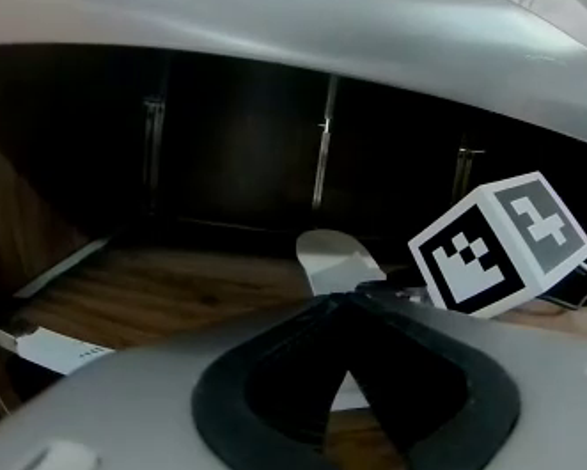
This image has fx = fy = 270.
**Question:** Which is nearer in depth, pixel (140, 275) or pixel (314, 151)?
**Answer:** Pixel (140, 275) is closer to the camera.

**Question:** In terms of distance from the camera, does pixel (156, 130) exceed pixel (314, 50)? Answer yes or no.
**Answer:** Yes

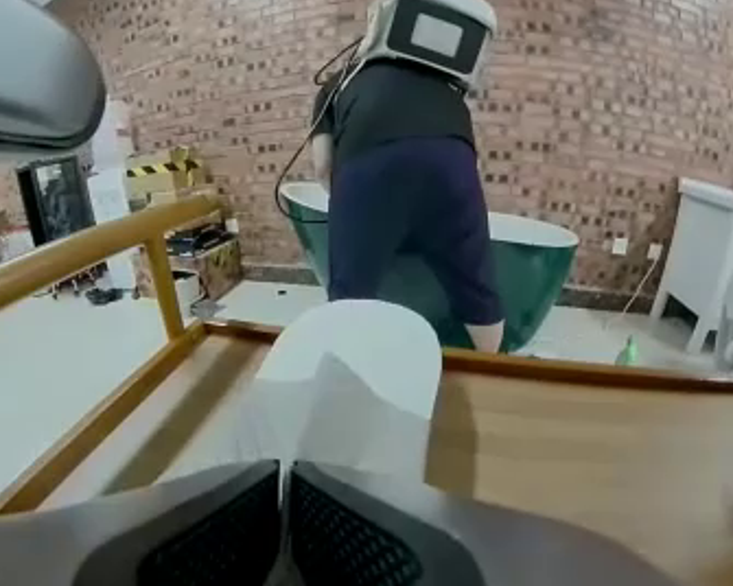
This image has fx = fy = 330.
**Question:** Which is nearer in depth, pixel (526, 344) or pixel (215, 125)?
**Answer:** Pixel (526, 344) is closer to the camera.

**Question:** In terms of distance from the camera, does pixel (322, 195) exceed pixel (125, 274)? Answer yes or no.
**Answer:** No

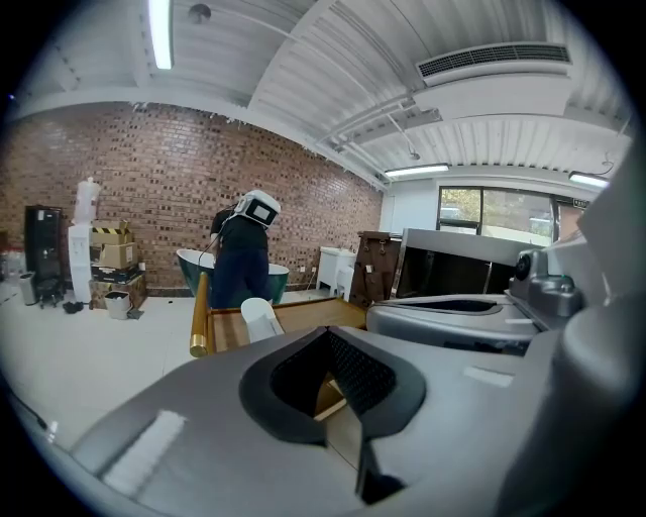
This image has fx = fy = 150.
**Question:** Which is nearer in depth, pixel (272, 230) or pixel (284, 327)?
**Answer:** Pixel (284, 327) is closer to the camera.

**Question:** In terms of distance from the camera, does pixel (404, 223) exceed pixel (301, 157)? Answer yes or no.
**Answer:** Yes

